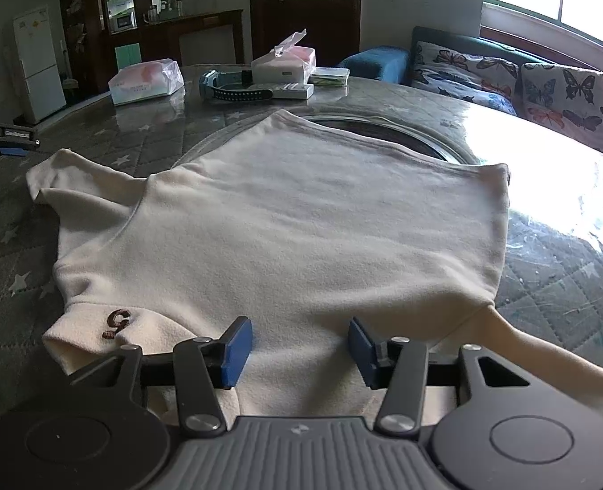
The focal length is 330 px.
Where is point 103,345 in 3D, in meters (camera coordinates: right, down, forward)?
(-0.104, 0.053, 0.146)

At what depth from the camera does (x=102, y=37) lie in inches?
116.94

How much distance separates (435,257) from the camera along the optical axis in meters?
0.211

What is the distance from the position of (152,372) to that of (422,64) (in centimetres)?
198.1

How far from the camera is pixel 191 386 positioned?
68 mm

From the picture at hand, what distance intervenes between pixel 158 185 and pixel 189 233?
0.065 meters

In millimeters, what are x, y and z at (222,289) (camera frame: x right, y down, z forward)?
(-47, 26, 191)

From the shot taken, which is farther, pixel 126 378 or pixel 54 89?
pixel 54 89

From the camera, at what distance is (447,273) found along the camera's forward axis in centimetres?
19.3

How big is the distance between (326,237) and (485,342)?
0.420 ft

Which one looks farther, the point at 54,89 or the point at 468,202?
the point at 54,89

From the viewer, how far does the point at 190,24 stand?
1.894 metres

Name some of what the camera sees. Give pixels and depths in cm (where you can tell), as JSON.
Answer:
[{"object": "counter", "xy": [567, 275], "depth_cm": 20.0}, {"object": "tissue pack", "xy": [146, 81], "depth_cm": 49.9}, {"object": "dark band", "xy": [237, 91]}, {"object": "tissue box", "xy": [283, 64], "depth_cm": 47.5}]

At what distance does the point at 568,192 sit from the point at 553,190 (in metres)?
0.026

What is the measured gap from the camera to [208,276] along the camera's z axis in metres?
0.198

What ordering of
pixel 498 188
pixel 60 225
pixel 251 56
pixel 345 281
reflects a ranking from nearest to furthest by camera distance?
pixel 345 281 → pixel 60 225 → pixel 498 188 → pixel 251 56

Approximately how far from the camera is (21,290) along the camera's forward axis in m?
0.193

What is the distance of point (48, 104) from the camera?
9.297 feet
